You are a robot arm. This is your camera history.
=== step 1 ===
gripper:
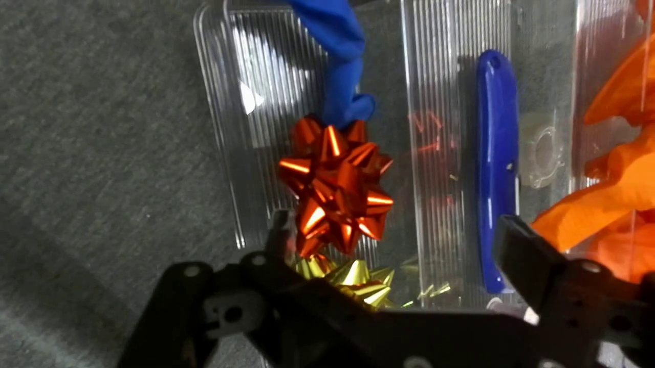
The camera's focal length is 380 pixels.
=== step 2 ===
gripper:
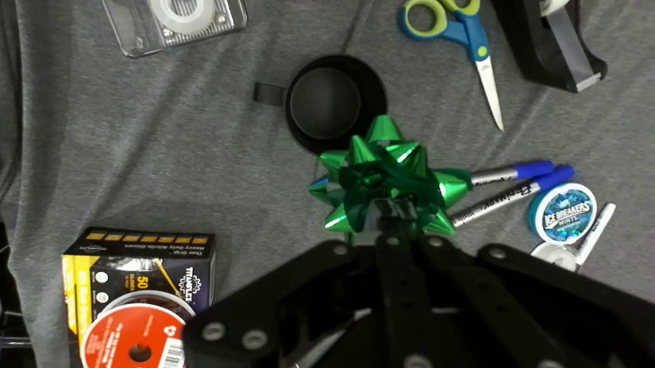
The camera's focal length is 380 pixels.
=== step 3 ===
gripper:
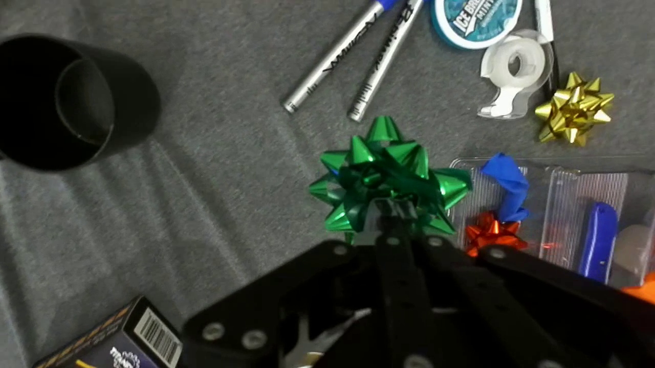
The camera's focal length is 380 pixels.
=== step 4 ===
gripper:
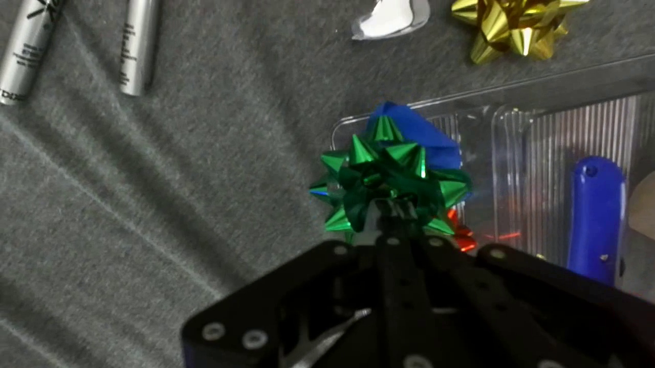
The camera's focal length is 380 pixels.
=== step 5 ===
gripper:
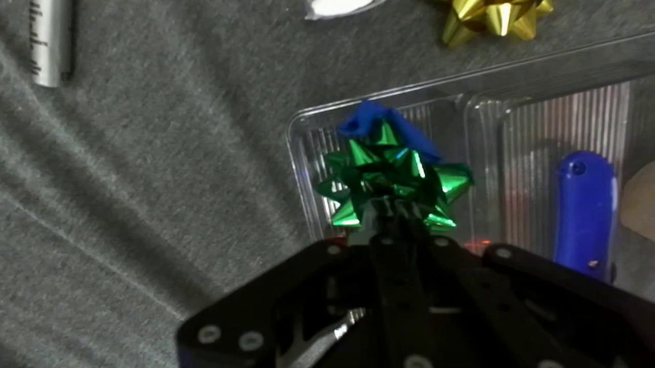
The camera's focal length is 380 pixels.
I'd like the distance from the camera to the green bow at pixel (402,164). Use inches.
6.5

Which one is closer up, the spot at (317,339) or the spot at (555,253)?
spot at (317,339)

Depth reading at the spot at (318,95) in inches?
7.8

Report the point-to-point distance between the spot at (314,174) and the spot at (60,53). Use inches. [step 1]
4.1

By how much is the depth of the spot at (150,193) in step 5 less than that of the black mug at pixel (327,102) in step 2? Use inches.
6.8

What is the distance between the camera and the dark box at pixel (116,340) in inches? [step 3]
12.5

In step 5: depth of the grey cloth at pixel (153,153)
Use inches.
7.7

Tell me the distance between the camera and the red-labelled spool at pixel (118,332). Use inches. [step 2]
13.0

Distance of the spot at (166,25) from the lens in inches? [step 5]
6.9

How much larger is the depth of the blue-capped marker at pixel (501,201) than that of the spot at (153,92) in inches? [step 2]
3.4

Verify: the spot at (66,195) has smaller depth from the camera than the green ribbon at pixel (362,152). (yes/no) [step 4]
no

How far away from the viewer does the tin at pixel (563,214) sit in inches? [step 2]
18.8

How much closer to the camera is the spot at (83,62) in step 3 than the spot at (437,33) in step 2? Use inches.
3.5

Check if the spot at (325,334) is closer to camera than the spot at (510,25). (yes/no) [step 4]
yes

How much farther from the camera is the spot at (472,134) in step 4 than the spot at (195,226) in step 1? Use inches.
1.9

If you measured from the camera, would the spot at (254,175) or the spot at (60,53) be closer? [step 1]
spot at (60,53)

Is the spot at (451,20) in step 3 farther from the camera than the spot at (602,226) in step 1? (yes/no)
yes

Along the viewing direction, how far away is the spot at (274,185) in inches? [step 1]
7.5

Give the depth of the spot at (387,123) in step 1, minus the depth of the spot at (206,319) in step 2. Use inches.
4.3

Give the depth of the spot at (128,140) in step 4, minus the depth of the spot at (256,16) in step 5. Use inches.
1.3

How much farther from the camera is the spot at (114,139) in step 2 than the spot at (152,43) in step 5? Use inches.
7.8

